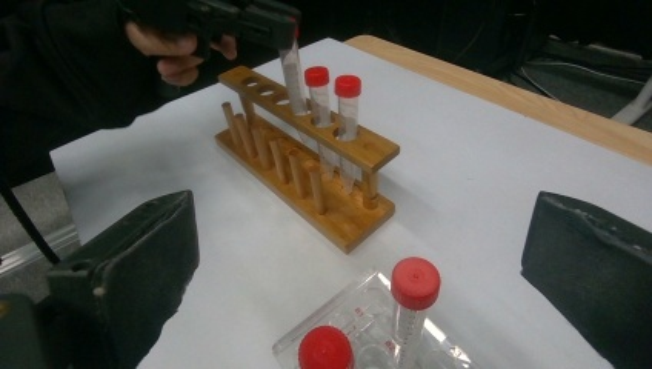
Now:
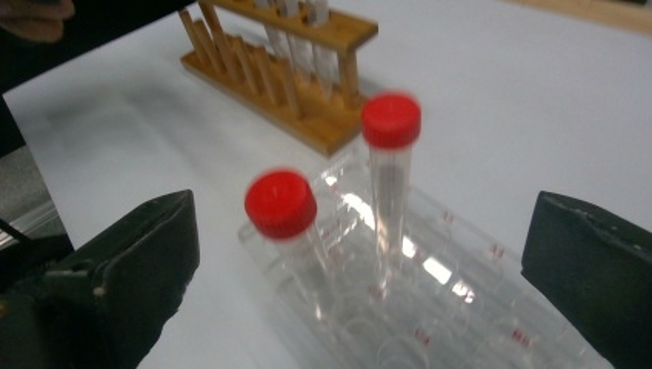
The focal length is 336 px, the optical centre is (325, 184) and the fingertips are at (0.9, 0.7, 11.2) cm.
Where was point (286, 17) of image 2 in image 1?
[319, 127]
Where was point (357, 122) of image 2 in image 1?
[374, 221]
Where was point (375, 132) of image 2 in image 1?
[402, 290]
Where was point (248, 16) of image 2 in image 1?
[284, 120]
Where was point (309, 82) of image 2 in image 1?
[332, 175]
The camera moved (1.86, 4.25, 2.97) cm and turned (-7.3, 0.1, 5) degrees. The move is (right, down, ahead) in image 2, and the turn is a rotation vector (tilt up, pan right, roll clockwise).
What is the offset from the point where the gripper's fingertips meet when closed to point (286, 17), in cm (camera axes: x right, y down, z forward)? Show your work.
In image 1: (319, 127)
Lens distortion: small
With the camera's turn undone = (319, 127) rotated by (7.3, -0.1, -5) degrees = (311, 83)
Shift in y = 83 − 17 = 66 px
Pixels from centre = 83 − 184 = -101 px
Depth = (focal length × move down − pixels from centre × move ahead) / shift = (336 × 4.25 − (-101) × 2.97) / 66 = (1428 − (-299.97)) / 66 = 1727.97 / 66 = 26.2 cm
Right of the camera = (x − centre x) × depth / focal length = (286 − 325) × 26.2 / 336 = -3.0 cm
Down from the camera = (y − centre y) × depth / focal length = (17 − 184) × 26.2 / 336 = -13.0 cm
Offset = (right, down, depth) − fingertips = (-3.0, -13.0, 26.2) − (0.9, 0.7, 11.2) = (-3.9, -13.7, 15.0) cm
Between the fingers? no
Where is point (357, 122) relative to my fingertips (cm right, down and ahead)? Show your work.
In image 1: (374, 221)
Lens distortion: small
With the camera's turn undone = (374, 221) rotated by (7.3, -0.1, -5) degrees = (374, 174)
Shift in y = 174 − 122 = 52 px
Pixels from centre = 174 − 184 = -10 px
Depth = (focal length × move down − pixels from centre × move ahead) / shift = (336 × 4.25 − (-10) × 2.97) / 52 = (1428 − (-29.7)) / 52 = 1457.7 / 52 = 28.0 cm
Right of the camera = (x − centre x) × depth / focal length = (357 − 325) × 28.0 / 336 = 2.7 cm
Down from the camera = (y − centre y) × depth / focal length = (122 − 184) × 28.0 / 336 = -5.2 cm
Offset = (right, down, depth) − fingertips = (2.7, -5.2, 28.0) − (0.9, 0.7, 11.2) = (1.8, -5.9, 16.8) cm
Between the fingers? no
